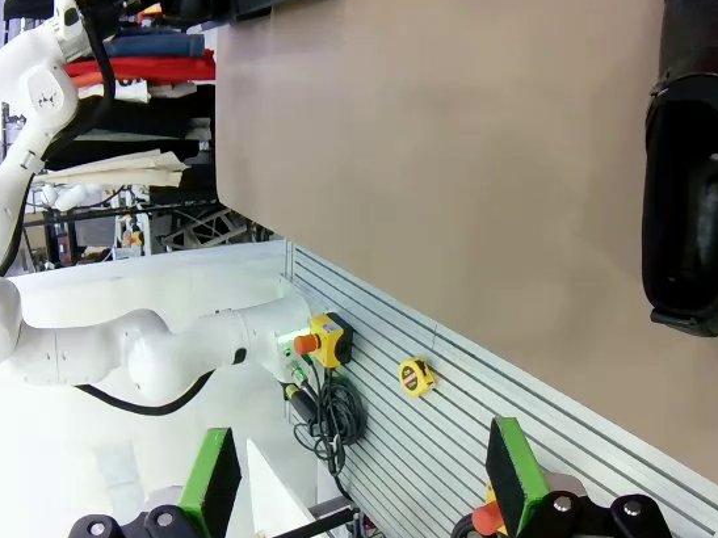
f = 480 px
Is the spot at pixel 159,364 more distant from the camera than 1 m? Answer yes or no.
No

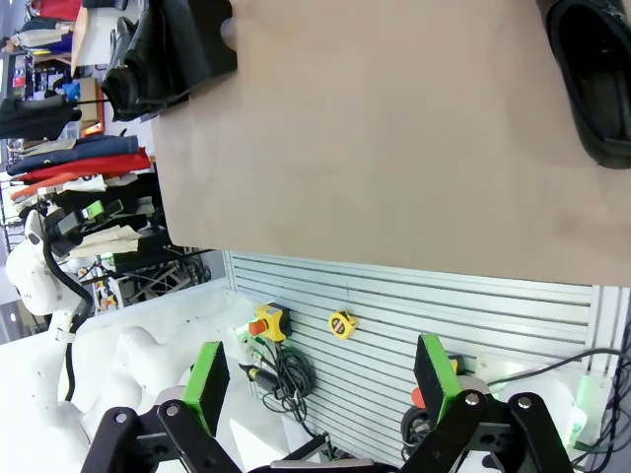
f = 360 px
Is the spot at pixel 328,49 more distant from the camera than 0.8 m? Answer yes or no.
No

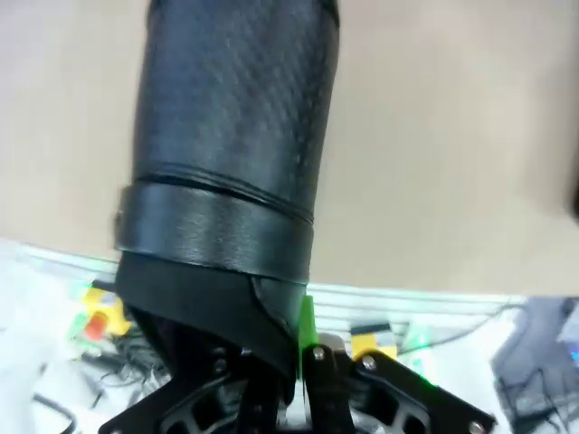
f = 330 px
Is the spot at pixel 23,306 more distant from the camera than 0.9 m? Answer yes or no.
No

